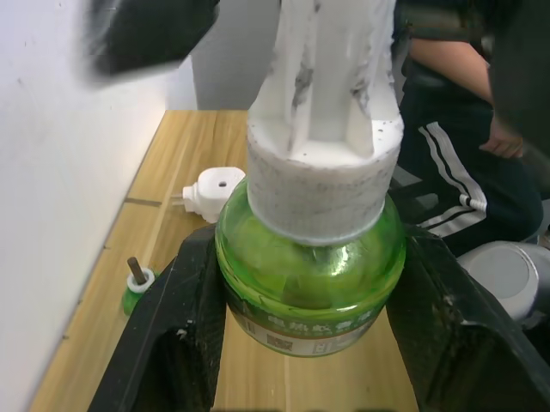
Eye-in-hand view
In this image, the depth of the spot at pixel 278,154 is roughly 52 mm.
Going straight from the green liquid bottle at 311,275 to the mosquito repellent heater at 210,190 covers 326 mm.
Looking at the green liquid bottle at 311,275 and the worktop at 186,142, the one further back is the worktop.
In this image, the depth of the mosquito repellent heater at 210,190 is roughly 376 mm.
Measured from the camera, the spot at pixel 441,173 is 841 mm away.
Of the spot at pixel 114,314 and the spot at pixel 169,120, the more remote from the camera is the spot at pixel 169,120.
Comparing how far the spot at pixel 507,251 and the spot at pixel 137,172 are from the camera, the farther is the spot at pixel 137,172.
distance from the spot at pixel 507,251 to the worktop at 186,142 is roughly 428 mm
